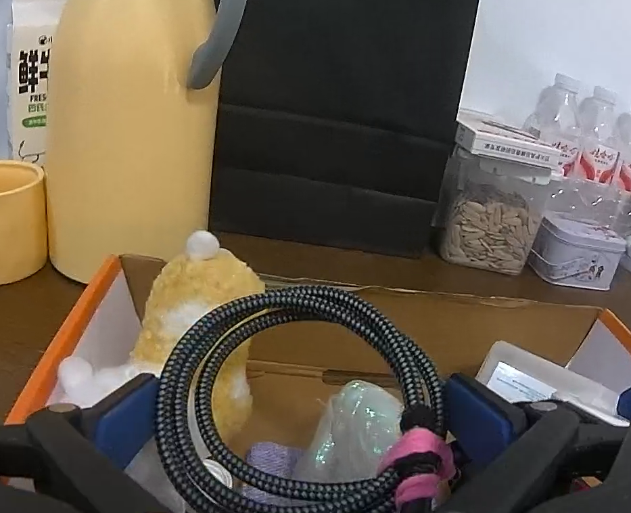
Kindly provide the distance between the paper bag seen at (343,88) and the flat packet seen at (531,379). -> As the crow flies, the paper bag seen at (343,88) to the flat packet seen at (531,379) is 32.0 cm.
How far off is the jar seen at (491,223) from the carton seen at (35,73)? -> From the carton seen at (35,73) to the jar seen at (491,223) it is 46.2 cm.
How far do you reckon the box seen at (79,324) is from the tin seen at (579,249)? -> The real-world distance between the box seen at (79,324) and the tin seen at (579,249) is approximately 49.6 cm.
